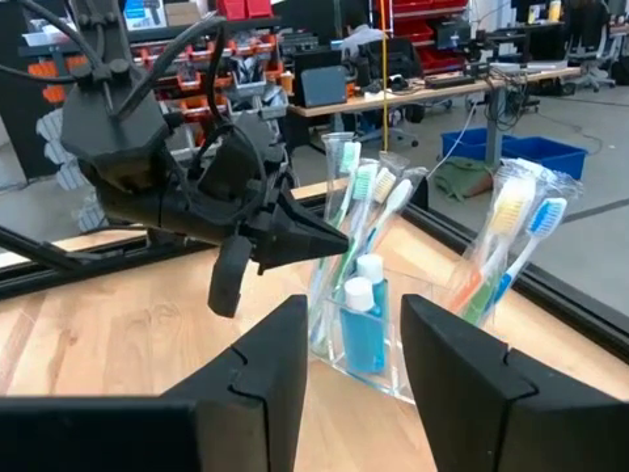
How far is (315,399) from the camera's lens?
36.8 cm

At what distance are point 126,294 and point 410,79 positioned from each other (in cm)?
261.1

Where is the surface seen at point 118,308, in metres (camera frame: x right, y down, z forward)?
(-0.248, 0.092, 0.534)

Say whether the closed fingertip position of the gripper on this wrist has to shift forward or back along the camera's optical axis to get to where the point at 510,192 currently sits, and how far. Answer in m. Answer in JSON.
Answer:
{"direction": "forward", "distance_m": 0.175}

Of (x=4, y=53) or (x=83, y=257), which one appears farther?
(x=4, y=53)

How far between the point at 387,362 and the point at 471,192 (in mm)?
2848

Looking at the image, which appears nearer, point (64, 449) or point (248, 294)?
point (64, 449)

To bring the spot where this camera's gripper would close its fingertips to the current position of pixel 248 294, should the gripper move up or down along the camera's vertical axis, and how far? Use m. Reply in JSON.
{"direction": "down", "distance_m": 0.054}

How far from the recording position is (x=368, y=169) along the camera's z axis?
395 millimetres

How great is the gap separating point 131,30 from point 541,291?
2.067 meters

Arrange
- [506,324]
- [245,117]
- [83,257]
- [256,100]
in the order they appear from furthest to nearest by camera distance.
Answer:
[256,100] > [83,257] > [506,324] > [245,117]

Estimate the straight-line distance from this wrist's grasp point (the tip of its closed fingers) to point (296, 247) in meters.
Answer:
0.247

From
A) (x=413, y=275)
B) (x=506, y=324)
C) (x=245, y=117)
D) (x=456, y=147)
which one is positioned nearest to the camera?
(x=245, y=117)

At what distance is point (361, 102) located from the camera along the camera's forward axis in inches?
92.81

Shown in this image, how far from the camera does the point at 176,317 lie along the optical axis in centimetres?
50.2

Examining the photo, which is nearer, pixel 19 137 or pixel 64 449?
pixel 64 449

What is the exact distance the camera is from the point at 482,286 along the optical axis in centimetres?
30.9

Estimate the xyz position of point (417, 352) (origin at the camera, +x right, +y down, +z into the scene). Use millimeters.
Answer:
(22, 25, 92)

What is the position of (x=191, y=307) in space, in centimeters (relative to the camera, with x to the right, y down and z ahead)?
(-15.1, 8.8, 52.0)

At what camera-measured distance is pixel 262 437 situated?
0.056 m

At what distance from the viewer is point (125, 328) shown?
0.491 metres

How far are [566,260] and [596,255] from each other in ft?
0.528

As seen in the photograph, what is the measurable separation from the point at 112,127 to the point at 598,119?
17.929ft

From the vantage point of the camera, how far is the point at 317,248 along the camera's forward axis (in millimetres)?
360

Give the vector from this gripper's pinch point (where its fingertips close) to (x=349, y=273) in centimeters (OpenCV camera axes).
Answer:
(2.3, 1.6, 29.1)

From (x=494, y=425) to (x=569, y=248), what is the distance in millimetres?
2553

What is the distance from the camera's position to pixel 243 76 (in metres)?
2.152
